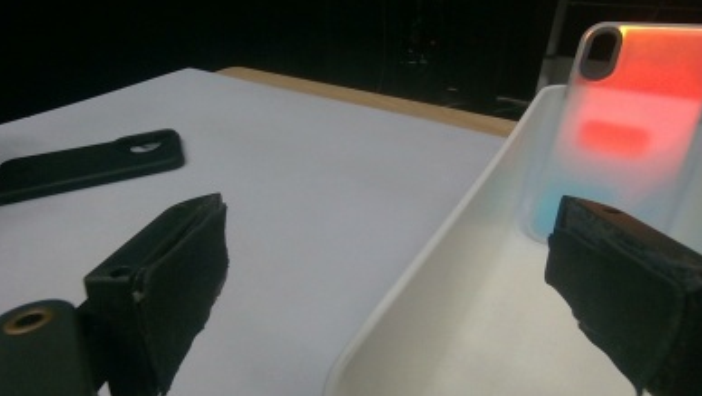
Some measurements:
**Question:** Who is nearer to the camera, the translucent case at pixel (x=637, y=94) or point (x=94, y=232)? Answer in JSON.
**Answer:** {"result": "translucent case at pixel (x=637, y=94)"}

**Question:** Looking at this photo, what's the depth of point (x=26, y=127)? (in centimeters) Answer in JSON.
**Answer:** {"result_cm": 46.4}

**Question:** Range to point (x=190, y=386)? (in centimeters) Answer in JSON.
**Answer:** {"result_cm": 19.6}

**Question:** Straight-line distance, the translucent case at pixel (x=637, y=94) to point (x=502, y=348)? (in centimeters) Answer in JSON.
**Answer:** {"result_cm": 17.7}

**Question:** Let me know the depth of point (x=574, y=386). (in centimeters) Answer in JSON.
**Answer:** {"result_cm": 19.3}

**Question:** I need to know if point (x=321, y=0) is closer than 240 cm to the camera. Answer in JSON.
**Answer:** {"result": true}

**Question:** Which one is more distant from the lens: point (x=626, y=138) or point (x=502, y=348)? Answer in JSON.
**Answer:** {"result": "point (x=626, y=138)"}

